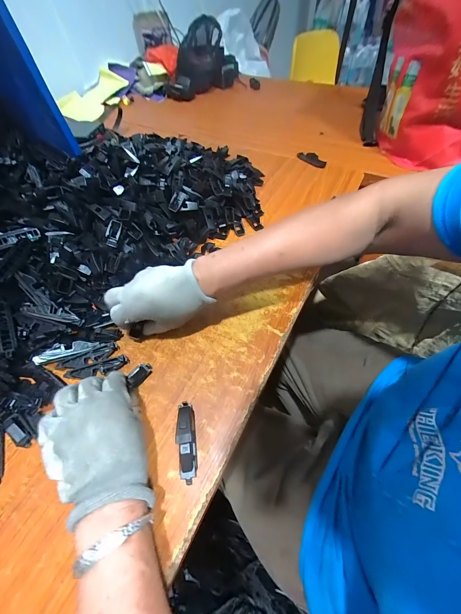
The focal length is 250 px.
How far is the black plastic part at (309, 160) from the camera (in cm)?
59.8
